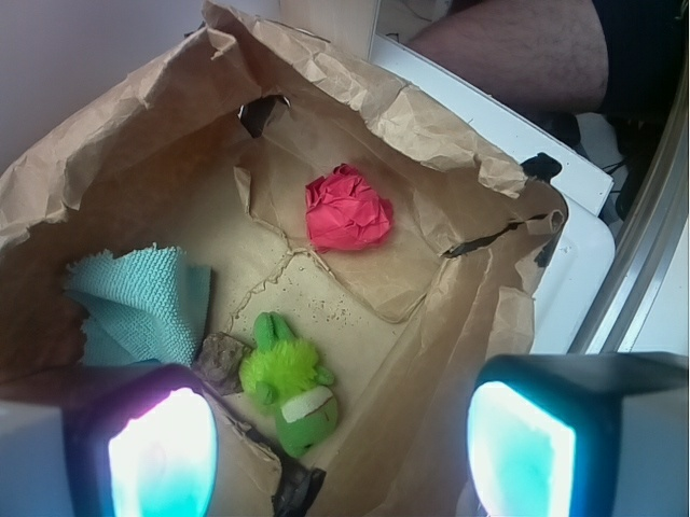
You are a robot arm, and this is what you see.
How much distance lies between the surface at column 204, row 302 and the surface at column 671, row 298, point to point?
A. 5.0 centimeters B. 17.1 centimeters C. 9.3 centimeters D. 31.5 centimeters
D
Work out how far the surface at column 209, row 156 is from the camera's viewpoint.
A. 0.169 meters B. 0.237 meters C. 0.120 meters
B
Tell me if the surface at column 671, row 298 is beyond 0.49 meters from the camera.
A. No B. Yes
A
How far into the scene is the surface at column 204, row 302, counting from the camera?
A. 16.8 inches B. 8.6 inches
B
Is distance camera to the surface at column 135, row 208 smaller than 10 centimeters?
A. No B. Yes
A
